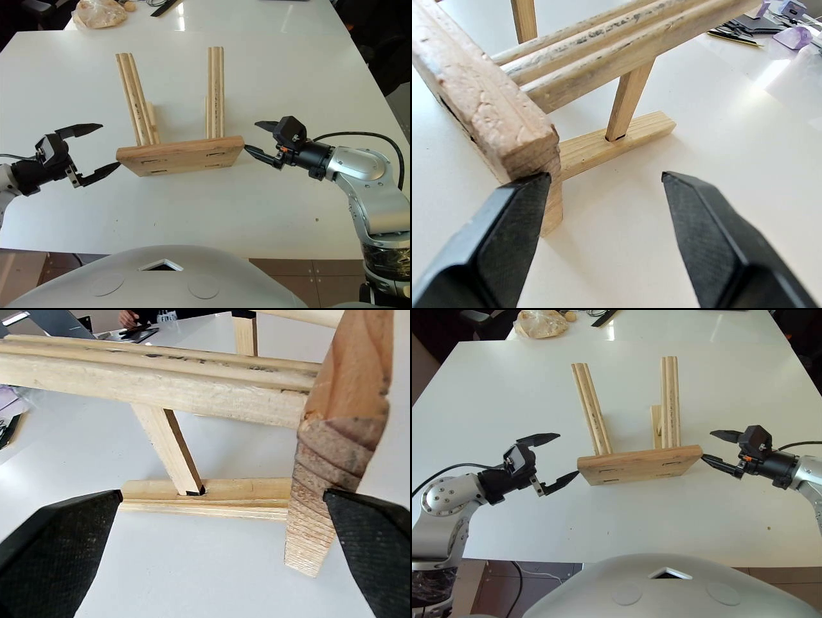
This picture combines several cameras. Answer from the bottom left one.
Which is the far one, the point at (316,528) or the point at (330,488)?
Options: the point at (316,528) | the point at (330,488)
the point at (316,528)
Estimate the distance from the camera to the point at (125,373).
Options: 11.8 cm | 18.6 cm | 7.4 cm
11.8 cm
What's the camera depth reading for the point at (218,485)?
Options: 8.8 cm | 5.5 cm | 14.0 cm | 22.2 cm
22.2 cm
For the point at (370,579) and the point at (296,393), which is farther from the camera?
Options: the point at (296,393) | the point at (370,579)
the point at (296,393)
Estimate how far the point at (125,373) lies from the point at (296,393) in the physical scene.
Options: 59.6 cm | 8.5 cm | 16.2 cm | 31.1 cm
8.5 cm
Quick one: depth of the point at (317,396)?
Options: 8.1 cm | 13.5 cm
8.1 cm
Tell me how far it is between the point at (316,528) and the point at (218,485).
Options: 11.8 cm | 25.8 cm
11.8 cm
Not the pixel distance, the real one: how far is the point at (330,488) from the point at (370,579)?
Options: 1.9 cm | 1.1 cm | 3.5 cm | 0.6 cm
3.5 cm
